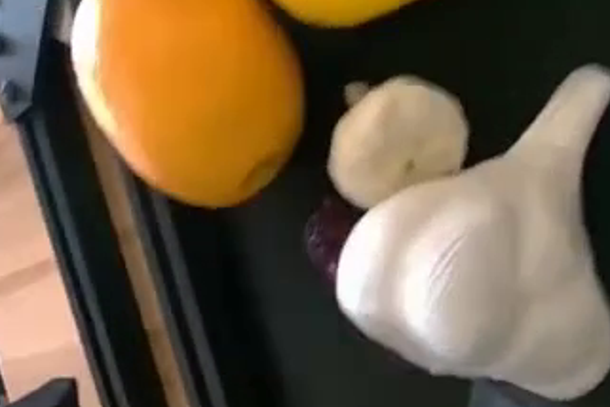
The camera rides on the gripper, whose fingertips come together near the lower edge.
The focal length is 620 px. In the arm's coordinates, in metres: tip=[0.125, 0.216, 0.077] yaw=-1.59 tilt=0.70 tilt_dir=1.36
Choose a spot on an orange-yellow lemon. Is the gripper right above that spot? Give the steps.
Orange-yellow lemon: pixel (187, 73)
Going straight down, the gripper lands at: (442, 316)
Error right in the picture ~ -0.050 m
Error up in the picture ~ 0.063 m
Picture right, in the arm's axes = (cos(yaw), sin(yaw)) = (cos(-1.59), sin(-1.59)) = (-0.019, -1.000)
Picture up, in the arm's axes = (-sin(yaw), cos(yaw)) = (1.000, -0.019)
Move = error right * picture right + error up * picture up = -0.050 * (-0.019, -1.000) + 0.063 * (1.000, -0.019) = (0.064, 0.049) m
Goal = tip + move = (0.125, 0.216) + (0.064, 0.049) = (0.189, 0.265) m
Distance to move = sqrt(0.064**2 + 0.049**2) = 0.081 m
Lined up (within 0.02 m)? 0.081 >= 0.02, so no
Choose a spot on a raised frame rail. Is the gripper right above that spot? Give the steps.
Raised frame rail: pixel (84, 234)
Going straight down, the gripper lands at: (442, 316)
Error right in the picture ~ -0.145 m
Error up in the picture ~ 0.012 m
Picture right, in the arm's axes = (cos(yaw), sin(yaw)) = (cos(-1.59), sin(-1.59)) = (-0.019, -1.000)
Picture up, in the arm's axes = (-sin(yaw), cos(yaw)) = (1.000, -0.019)
Move = error right * picture right + error up * picture up = -0.145 * (-0.019, -1.000) + 0.012 * (1.000, -0.019) = (0.015, 0.145) m
Goal = tip + move = (0.125, 0.216) + (0.015, 0.145) = (0.140, 0.361) m
Distance to move = sqrt(0.015**2 + 0.145**2) = 0.146 m
Lined up (within 0.02 m)? 0.146 >= 0.02, so no
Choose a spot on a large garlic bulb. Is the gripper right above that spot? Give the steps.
Large garlic bulb: pixel (483, 274)
Going straight down, the gripper lands at: (442, 316)
Error right in the picture ~ 0.021 m
Error up in the picture ~ 0.020 m
Picture right, in the arm's axes = (cos(yaw), sin(yaw)) = (cos(-1.59), sin(-1.59)) = (-0.019, -1.000)
Picture up, in the arm's axes = (-sin(yaw), cos(yaw)) = (1.000, -0.019)
Move = error right * picture right + error up * picture up = 0.021 * (-0.019, -1.000) + 0.020 * (1.000, -0.019) = (0.020, -0.021) m
Goal = tip + move = (0.125, 0.216) + (0.020, -0.021) = (0.145, 0.195) m
Distance to move = sqrt(0.020**2 + (-0.021)**2) = 0.029 m
Lined up (within 0.02 m)? 0.029 >= 0.02, so no
